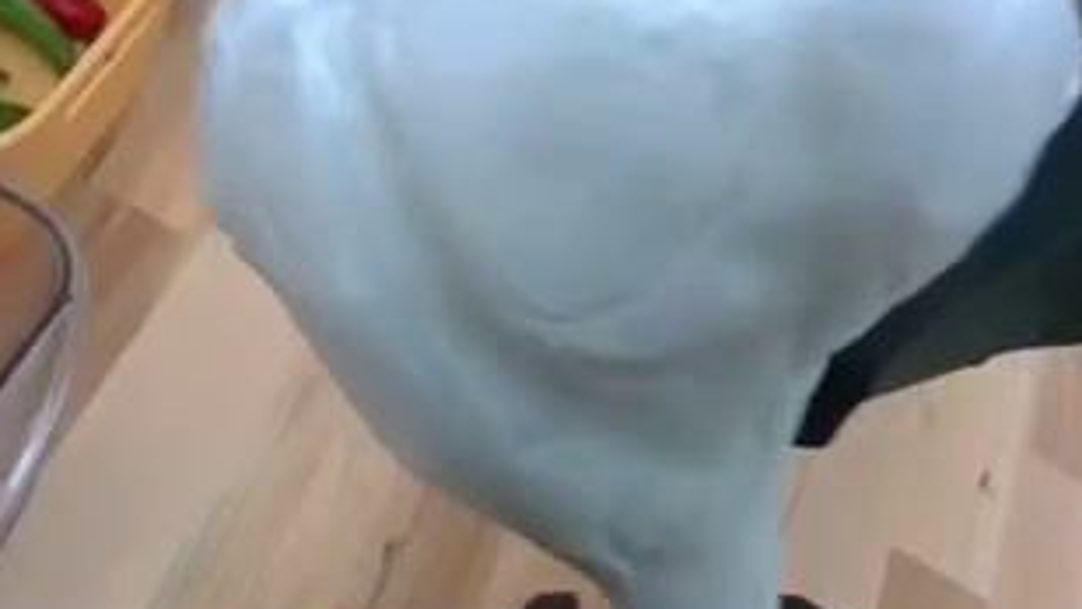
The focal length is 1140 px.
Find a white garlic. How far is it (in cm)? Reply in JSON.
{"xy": [625, 201], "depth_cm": 7.3}
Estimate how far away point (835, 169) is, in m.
0.07
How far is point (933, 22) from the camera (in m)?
0.07
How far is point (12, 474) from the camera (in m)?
0.22
